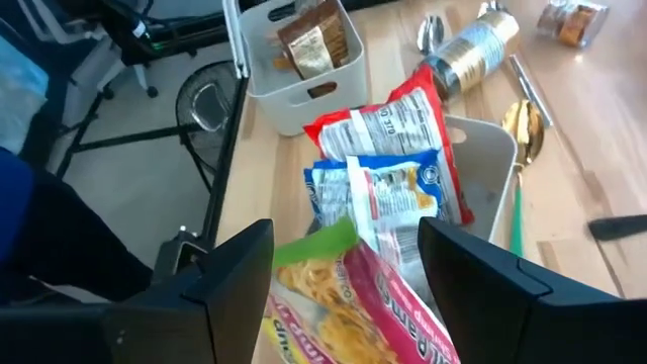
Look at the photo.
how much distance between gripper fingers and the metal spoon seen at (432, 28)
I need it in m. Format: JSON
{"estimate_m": 0.413}
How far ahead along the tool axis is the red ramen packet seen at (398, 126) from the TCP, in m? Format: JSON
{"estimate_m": 0.158}
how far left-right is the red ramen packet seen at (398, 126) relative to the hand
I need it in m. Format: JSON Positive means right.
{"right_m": 0.048}
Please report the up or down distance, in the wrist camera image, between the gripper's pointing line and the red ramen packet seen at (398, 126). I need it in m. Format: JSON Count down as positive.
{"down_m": -0.004}
